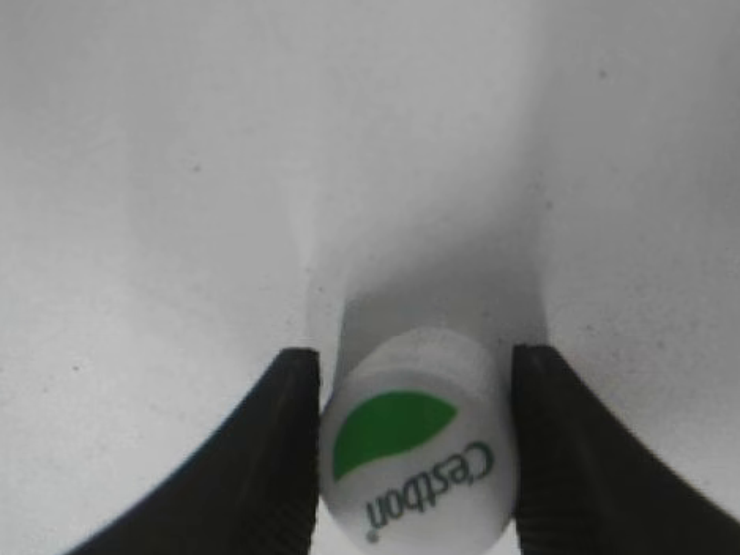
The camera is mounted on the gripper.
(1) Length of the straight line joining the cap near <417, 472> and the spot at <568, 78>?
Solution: 6.2 centimetres.
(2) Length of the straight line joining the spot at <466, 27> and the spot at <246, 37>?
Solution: 3.4 centimetres.
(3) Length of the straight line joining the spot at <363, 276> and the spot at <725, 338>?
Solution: 6.0 centimetres.
